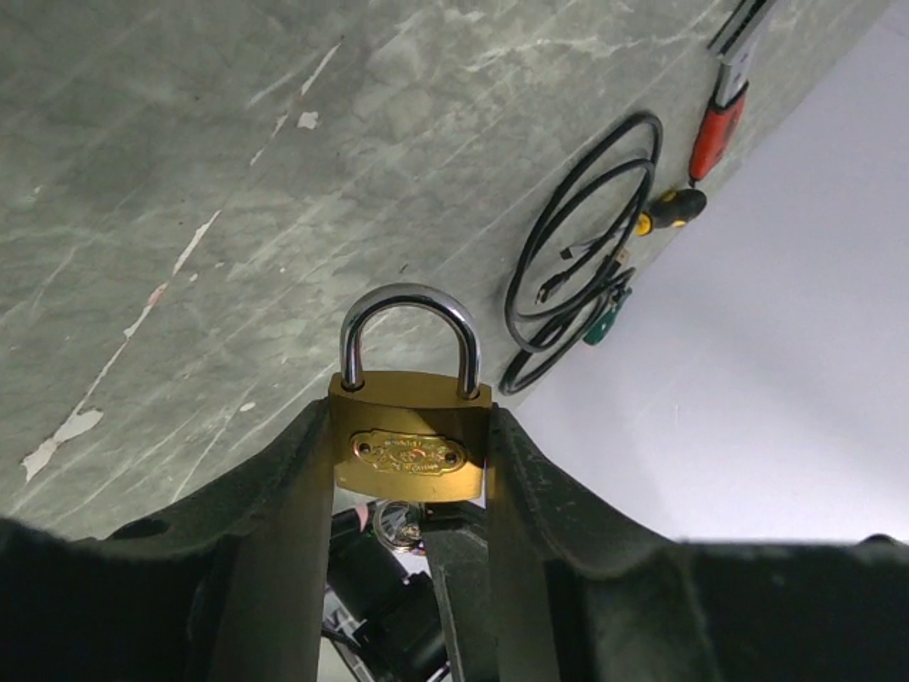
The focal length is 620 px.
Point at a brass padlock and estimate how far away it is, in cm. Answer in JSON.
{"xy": [406, 415], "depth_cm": 13.5}
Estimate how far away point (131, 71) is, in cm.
13.2
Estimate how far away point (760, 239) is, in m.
0.713
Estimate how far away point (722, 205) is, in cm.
73.2
